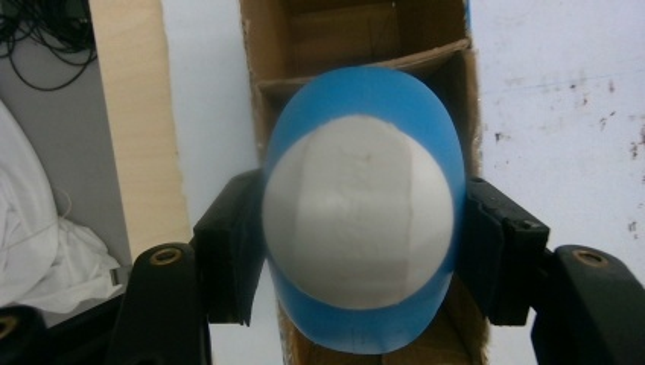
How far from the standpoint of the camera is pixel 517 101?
0.954 feet

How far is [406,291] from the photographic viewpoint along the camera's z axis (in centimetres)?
7.4

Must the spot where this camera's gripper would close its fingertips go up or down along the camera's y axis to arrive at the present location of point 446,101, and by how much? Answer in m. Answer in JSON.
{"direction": "up", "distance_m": 0.047}

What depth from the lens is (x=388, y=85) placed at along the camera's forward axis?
82 mm

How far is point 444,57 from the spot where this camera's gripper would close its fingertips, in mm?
84

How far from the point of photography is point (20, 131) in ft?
3.170

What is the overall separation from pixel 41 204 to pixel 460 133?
1194 millimetres

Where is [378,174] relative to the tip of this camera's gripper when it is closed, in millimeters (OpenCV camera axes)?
(1, -8, -42)

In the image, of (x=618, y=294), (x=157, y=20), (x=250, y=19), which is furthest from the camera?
(x=157, y=20)

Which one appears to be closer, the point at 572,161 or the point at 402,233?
the point at 402,233

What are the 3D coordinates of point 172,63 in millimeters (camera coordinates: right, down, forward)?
(-143, -115, 317)

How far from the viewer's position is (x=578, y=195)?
0.959 feet

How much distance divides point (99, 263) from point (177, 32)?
926mm

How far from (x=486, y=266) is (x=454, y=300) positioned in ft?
0.422

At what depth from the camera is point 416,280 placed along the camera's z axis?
0.074m

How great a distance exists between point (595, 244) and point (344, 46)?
28.8 cm

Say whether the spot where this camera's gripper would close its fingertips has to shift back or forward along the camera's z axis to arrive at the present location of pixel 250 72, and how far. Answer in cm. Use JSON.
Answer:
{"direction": "forward", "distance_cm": 3.0}

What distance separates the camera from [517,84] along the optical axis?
290mm

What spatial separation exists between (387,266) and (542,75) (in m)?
0.302

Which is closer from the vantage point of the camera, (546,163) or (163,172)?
(546,163)

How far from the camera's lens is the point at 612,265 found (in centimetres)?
6.6

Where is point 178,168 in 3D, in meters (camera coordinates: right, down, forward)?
(-0.144, -0.014, 0.333)

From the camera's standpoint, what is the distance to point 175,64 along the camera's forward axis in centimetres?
31.6

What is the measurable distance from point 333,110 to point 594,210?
326 millimetres

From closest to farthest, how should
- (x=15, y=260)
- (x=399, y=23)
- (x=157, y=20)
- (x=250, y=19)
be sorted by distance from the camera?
(x=250, y=19) < (x=399, y=23) < (x=157, y=20) < (x=15, y=260)

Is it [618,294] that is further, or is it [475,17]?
[475,17]

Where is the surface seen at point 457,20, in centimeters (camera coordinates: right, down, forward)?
(6.7, -8.0, 16.1)
